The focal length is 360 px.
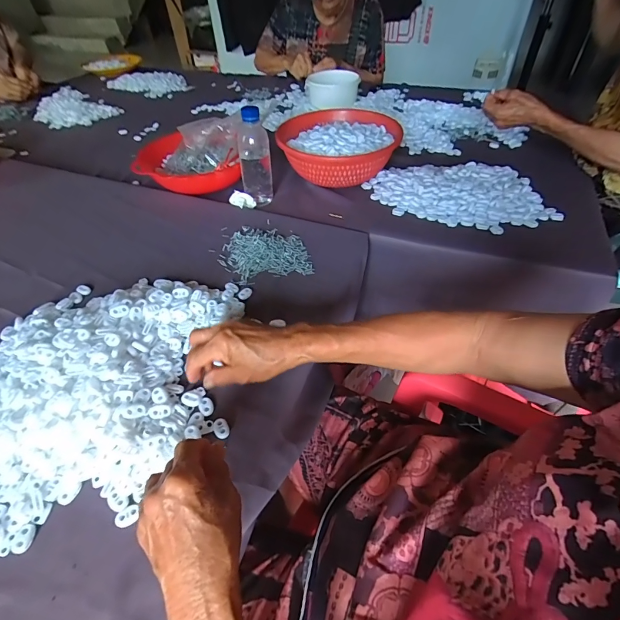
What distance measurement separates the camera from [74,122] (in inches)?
43.48

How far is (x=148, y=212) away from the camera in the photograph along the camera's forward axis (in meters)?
0.70

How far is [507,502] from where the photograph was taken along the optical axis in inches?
9.23

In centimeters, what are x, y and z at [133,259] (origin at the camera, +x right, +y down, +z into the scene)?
(-29.7, -8.5, 60.3)

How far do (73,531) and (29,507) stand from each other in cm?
4.9

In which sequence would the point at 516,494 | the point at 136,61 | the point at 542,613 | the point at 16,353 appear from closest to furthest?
1. the point at 542,613
2. the point at 516,494
3. the point at 16,353
4. the point at 136,61

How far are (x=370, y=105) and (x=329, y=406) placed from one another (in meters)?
0.97

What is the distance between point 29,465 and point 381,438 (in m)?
0.38

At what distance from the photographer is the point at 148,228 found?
672 mm

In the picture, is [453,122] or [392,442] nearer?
[392,442]

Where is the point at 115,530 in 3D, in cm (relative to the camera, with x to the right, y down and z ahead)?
(-17.7, 20.0, 32.5)

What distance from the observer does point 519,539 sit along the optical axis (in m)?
0.21

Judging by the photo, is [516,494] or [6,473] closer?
[516,494]

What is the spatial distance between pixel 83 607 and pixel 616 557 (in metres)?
0.37

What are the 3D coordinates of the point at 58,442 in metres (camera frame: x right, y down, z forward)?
(-0.253, 0.133, 0.361)

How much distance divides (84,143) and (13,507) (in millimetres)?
1018

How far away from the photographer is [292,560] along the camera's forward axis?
0.41 m

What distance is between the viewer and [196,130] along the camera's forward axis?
696 mm

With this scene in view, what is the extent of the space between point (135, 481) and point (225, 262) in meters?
0.35

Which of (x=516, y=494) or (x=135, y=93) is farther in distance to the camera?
(x=135, y=93)

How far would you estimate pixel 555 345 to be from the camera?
299 millimetres

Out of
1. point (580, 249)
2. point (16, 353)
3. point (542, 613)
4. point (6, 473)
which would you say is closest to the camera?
point (542, 613)

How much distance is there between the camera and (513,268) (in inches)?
23.77
